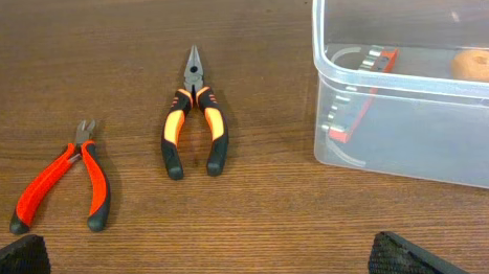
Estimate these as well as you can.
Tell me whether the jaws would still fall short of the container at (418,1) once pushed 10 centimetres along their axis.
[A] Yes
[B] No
A
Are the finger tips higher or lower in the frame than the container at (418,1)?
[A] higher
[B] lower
B
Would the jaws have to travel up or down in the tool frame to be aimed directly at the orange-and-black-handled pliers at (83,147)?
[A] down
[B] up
A
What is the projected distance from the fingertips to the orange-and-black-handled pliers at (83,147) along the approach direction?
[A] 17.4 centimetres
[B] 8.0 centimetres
A
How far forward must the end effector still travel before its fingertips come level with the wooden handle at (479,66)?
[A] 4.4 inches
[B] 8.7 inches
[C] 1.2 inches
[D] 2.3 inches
B
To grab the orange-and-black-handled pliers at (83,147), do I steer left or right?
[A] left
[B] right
A
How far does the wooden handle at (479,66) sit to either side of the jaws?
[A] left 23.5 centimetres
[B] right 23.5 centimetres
B
